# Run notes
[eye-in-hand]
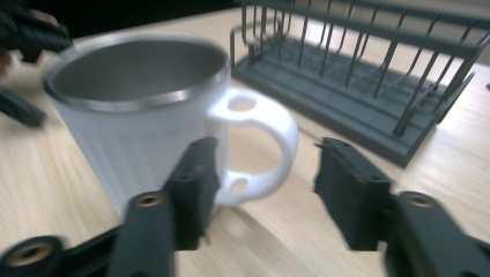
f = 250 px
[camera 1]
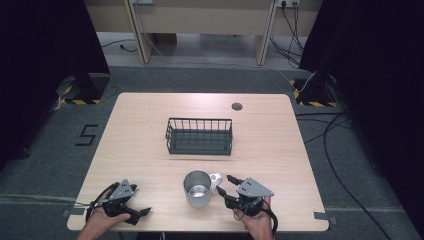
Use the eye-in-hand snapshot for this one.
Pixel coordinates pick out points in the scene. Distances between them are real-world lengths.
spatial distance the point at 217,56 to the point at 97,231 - 137 mm.
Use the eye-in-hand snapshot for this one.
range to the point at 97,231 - 164 mm.
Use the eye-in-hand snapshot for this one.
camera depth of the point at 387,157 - 221 mm.
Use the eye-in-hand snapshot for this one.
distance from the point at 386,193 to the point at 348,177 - 11 mm.
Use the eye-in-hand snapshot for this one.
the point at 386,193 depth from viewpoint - 70 mm.
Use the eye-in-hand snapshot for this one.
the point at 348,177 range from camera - 77 mm.
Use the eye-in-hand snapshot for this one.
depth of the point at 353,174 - 75 mm.
